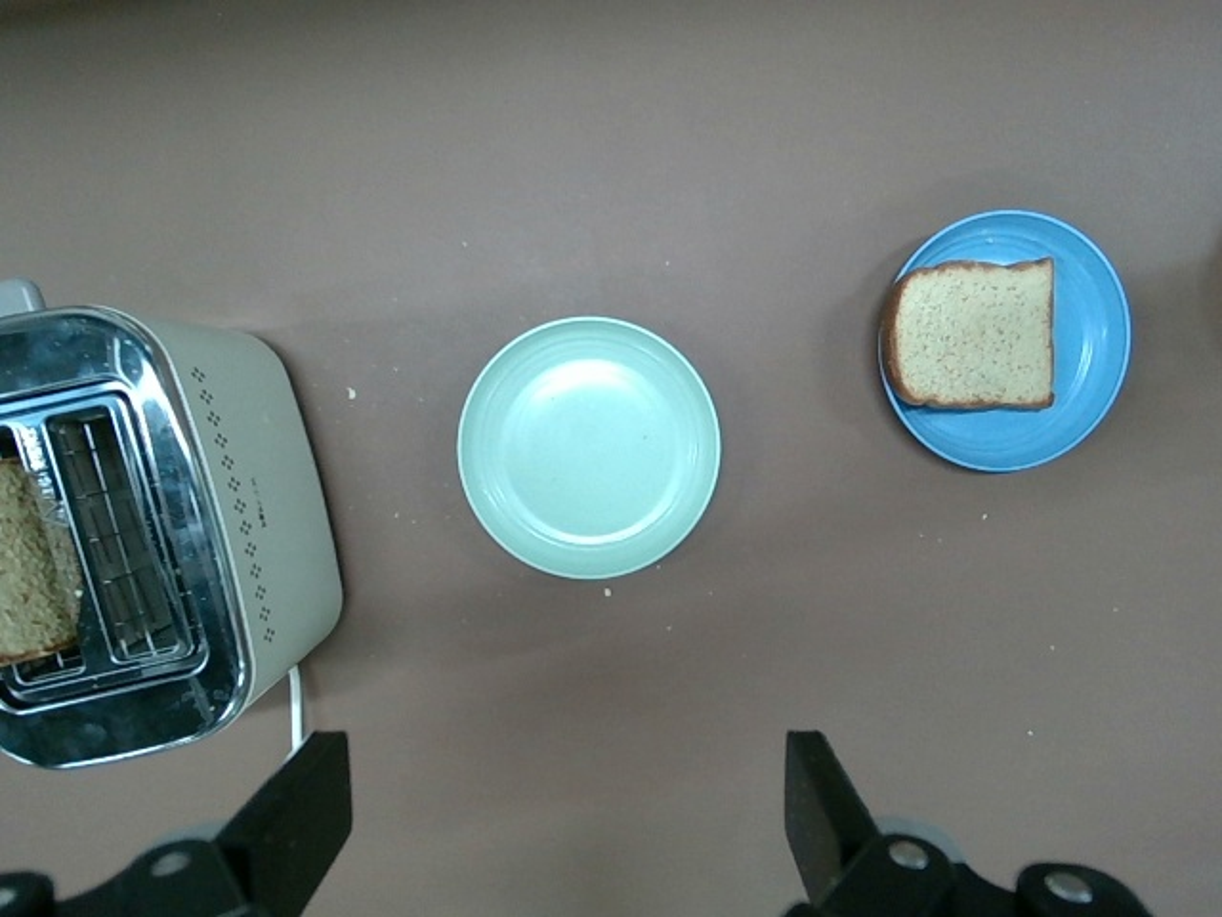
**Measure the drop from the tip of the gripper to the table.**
The drop is 42.3 centimeters.

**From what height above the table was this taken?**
The camera is at 58.1 centimeters.

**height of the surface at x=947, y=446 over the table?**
It's 1.7 centimeters up.

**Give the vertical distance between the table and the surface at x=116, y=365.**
It's 18.2 centimeters up.

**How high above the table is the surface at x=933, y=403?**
It's 3.5 centimeters up.

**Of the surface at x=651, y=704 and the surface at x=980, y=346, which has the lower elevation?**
The surface at x=651, y=704 is lower.

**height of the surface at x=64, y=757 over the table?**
Its height is 17.9 centimeters.

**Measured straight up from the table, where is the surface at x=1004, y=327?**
It's 3.5 centimeters up.

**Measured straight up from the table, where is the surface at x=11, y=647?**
It's 20.0 centimeters up.

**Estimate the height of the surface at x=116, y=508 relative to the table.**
Its height is 15.9 centimeters.

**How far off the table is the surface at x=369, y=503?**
It's 0.0 centimeters up.

